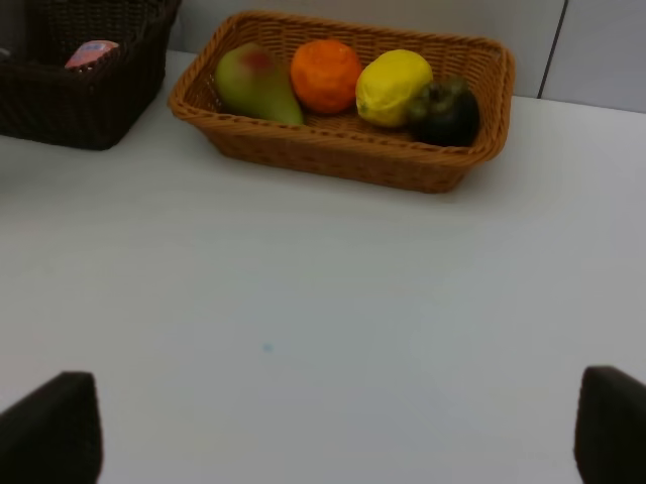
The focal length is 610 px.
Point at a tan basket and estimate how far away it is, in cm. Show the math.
Pixel: (339, 145)
Endpoints: (178, 81), (508, 121)
Apparent span = sqrt((508 - 178)**2 + (121 - 81)**2) = 332 px
Real span ~ 29.6 cm
Depth = focal length * real span / apparent span = 610 * 29.6 / 332 = 54.4 cm
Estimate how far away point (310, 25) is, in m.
0.646
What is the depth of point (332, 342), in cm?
44.7
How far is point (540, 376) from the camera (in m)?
0.431
